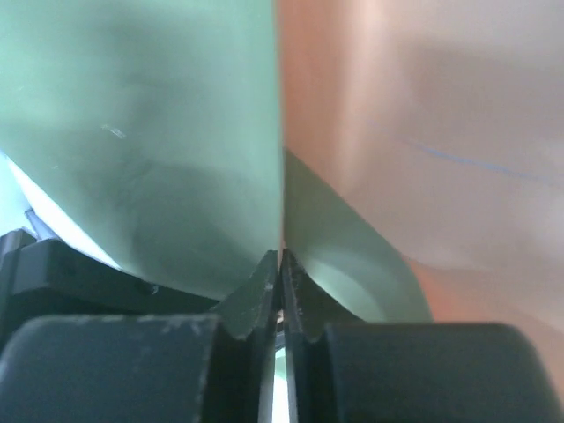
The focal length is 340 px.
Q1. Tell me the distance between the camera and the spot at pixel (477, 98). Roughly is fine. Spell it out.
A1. three inches

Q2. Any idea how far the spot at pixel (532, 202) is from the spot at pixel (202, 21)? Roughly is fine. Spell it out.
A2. five inches

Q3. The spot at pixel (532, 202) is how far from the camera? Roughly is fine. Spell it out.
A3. three inches

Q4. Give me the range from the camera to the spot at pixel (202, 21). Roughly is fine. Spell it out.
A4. five inches

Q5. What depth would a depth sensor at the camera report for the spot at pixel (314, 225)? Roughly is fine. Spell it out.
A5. five inches

